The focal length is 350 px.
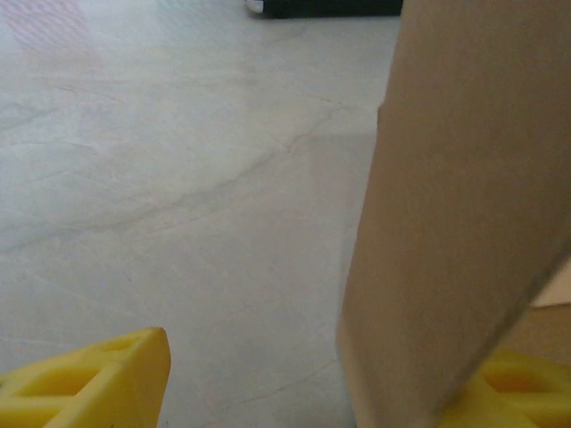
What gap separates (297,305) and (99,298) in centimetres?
8.3

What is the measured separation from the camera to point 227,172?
0.201 m

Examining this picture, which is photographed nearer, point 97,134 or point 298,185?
point 298,185

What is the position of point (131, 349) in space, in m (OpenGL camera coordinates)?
(-0.033, -0.030, -0.077)

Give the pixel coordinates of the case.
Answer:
[330,7]

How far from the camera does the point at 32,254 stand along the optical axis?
0.158 m

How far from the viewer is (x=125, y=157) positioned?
0.206 m

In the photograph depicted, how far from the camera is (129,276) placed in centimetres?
15.3

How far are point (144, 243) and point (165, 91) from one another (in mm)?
140

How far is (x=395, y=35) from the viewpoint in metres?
0.347

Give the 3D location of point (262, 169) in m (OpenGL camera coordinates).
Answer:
(-0.010, 0.026, -0.204)

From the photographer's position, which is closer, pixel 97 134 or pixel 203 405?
pixel 203 405

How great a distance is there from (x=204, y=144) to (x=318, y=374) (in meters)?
0.149

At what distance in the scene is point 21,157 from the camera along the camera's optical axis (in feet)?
0.662

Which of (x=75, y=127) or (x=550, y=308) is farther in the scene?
(x=75, y=127)

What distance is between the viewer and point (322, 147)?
22.1 cm

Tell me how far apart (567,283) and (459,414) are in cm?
13.8

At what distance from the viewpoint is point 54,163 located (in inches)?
7.86
